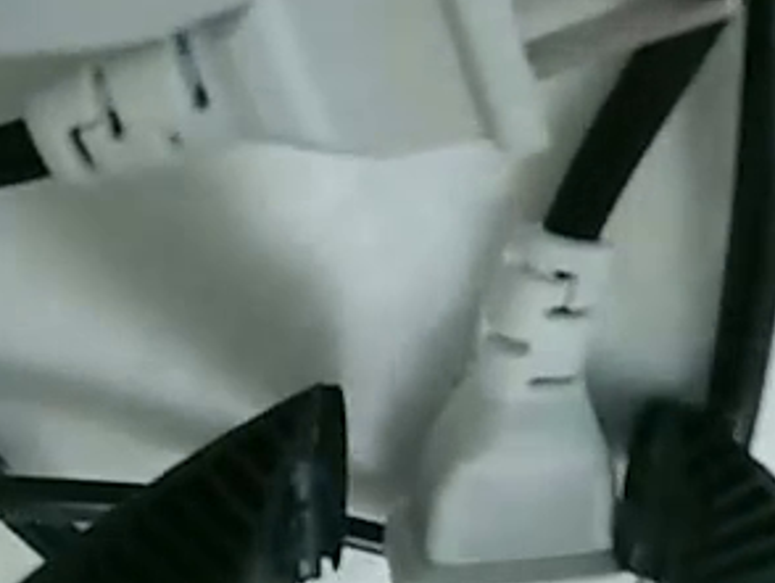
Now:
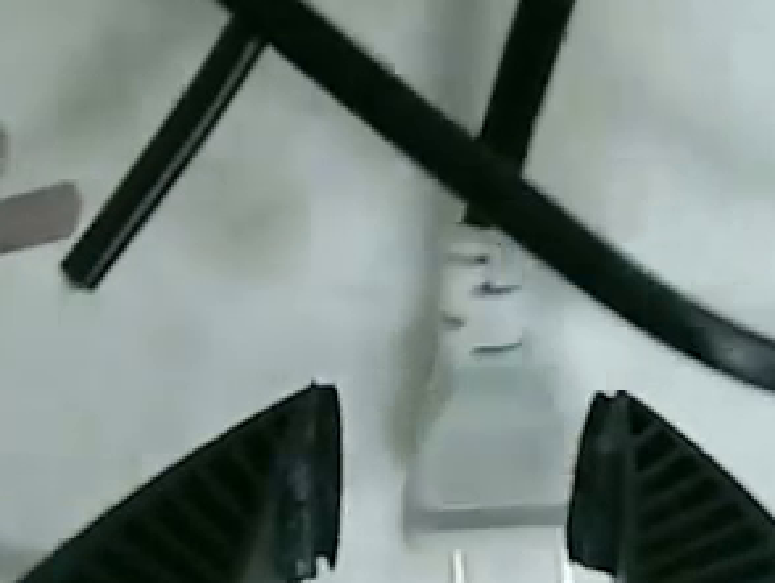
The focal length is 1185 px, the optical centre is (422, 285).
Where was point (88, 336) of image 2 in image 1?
[623, 244]
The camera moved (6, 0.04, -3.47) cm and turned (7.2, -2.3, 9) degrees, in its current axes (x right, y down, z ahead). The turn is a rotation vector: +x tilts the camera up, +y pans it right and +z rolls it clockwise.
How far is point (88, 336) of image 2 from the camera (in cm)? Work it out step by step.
Same point in image 1: (623, 244)
Lens distortion: small
Corrected for the turn = (623, 244) rotated by (-7.2, 2.3, -9) degrees = (675, 358)
Disparity in x = 675 - 88 = 587 px
Pixels from centre = 675 - 422 = 253 px
Depth = (focal length · move right - pixels from centre · move ahead) / disparity = (1185 · 6 - 253 · (-3.47)) / 587 = (7110 - (-877.91)) / 587 = 7987.91 / 587 = 13.6 cm
